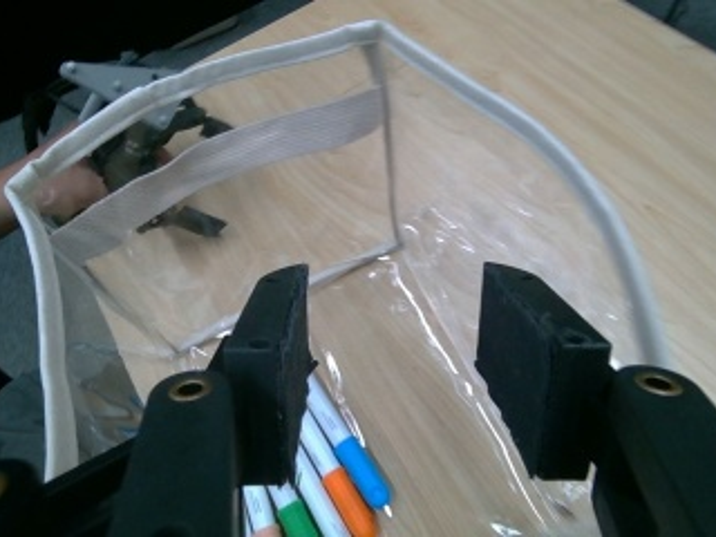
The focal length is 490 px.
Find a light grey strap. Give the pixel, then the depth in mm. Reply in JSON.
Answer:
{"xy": [220, 157], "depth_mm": 274}

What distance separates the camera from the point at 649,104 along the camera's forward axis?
0.445 m

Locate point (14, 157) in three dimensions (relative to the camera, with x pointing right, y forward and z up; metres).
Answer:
(-1.018, 1.425, 0.329)

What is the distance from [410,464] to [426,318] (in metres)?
0.105

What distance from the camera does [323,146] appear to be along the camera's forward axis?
273mm

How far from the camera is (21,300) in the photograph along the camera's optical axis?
116.7 centimetres

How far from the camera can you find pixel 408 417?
0.338m

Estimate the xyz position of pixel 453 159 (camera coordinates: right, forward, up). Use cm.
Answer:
(8.6, 43.9, 9.8)

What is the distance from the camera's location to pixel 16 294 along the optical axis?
1.178m

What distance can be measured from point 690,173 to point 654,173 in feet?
0.092

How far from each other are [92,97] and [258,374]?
34.3cm

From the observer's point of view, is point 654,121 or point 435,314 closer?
point 435,314

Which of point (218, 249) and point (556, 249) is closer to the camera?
point (556, 249)

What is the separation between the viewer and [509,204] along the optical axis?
0.410 metres

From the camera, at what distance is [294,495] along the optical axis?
30.7 centimetres

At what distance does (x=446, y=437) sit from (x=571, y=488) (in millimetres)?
82

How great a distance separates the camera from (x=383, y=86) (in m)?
0.254

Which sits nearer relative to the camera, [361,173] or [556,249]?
[556,249]
